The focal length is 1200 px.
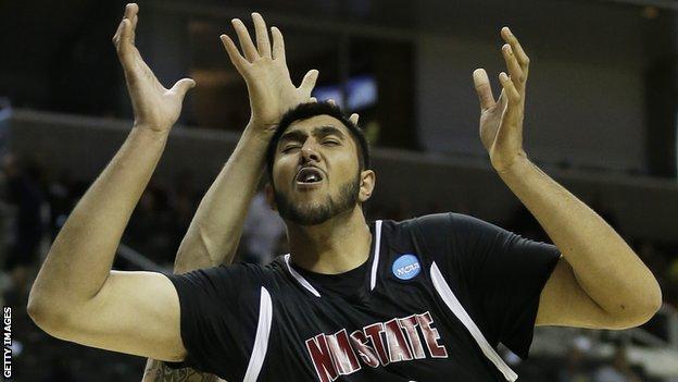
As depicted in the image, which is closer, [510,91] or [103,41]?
[510,91]

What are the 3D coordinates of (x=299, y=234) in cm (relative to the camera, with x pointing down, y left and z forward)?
(14, 13, 398)

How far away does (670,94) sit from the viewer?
21.0 m

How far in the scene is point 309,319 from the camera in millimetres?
3746

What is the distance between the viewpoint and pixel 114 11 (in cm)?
1784

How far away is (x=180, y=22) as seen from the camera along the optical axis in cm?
1841

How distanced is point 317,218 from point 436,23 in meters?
15.8

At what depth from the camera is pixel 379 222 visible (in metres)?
4.14

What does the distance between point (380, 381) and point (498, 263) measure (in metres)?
0.55

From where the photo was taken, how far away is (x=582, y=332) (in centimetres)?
1252

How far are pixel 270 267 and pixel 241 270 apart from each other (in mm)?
148

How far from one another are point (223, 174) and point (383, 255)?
74cm

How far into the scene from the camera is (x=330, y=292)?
12.6 feet

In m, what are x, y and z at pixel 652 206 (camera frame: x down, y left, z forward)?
(0.26, -5.32, 20.36)

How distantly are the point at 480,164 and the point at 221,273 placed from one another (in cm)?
1582

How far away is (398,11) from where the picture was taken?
18734 millimetres

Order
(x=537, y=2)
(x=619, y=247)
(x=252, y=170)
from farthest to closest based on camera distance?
1. (x=537, y=2)
2. (x=252, y=170)
3. (x=619, y=247)

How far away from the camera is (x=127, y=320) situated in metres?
3.52

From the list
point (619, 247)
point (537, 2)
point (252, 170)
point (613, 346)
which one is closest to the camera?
point (619, 247)

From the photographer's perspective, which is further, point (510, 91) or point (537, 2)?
point (537, 2)

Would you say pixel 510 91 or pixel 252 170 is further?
pixel 252 170

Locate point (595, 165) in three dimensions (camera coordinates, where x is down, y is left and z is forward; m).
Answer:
(-0.42, -4.37, 20.41)

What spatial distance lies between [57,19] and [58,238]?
612 inches
